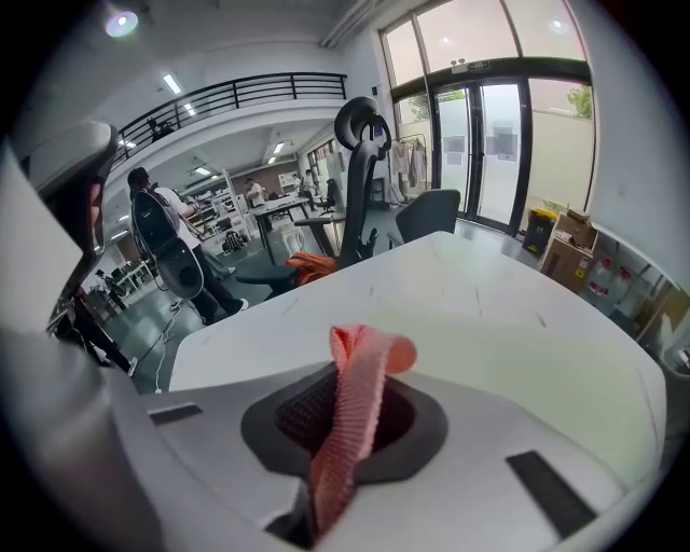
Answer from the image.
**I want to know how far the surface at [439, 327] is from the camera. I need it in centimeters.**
19.7 centimeters

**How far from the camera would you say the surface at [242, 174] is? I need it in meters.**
4.617 meters

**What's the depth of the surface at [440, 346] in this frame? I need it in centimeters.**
17.5 centimeters

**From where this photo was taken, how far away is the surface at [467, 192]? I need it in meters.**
2.285 meters

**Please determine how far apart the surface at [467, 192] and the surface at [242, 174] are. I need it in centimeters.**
675.5 centimeters

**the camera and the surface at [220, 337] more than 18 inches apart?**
nope

